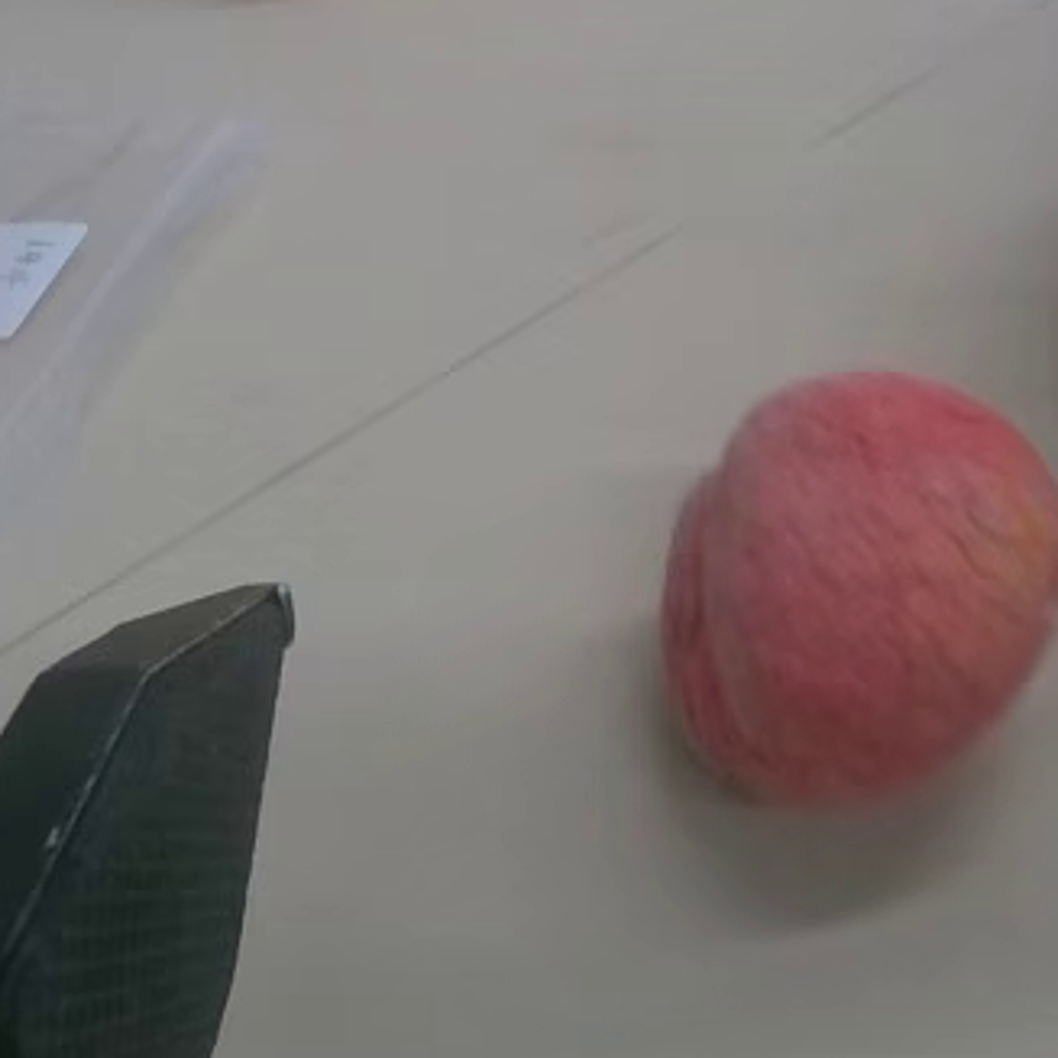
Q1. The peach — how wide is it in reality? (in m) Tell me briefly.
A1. Around 0.053 meters across.

